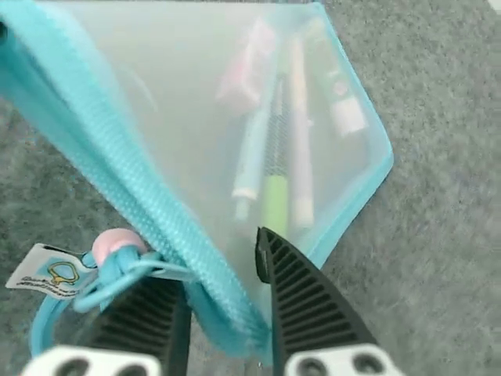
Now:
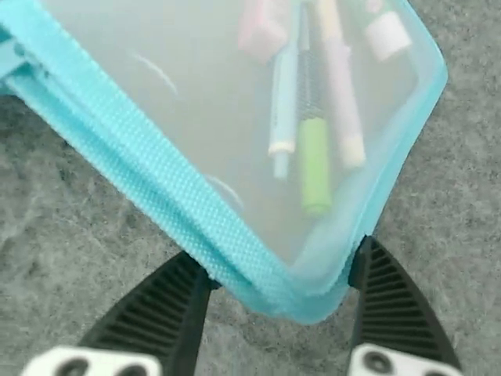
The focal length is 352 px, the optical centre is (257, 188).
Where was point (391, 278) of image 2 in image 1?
on the gripper
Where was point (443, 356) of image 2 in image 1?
on the gripper
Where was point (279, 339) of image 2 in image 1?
out of view
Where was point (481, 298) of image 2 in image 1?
out of view
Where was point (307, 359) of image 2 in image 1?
out of view
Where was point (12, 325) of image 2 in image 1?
out of view
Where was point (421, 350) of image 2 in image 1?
on the gripper
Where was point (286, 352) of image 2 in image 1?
out of view
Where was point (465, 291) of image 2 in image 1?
out of view
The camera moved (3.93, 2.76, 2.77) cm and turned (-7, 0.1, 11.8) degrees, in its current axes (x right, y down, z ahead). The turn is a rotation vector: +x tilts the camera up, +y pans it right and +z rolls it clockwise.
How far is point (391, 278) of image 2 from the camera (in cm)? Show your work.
Match in image 1: it moves with the camera, so can't triangulate
Depth ≈ 10.3 cm
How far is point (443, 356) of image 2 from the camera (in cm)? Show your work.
Match in image 1: it moves with the camera, so can't triangulate
Depth ≈ 8.0 cm
